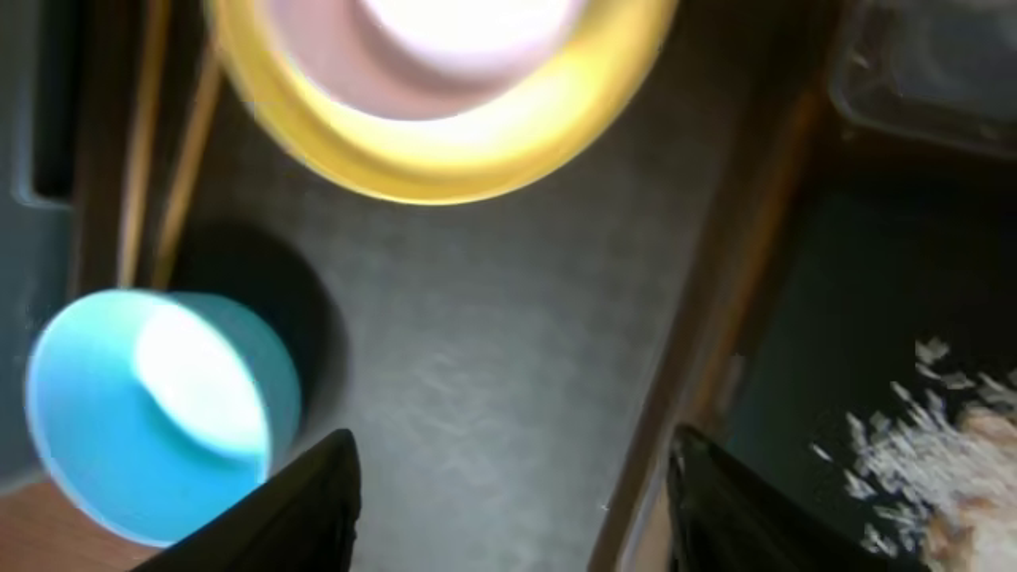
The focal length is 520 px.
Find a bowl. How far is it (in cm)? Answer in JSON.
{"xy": [164, 388], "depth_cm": 27.2}
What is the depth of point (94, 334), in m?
0.236
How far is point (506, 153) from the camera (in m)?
0.215
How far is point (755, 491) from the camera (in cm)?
6.8
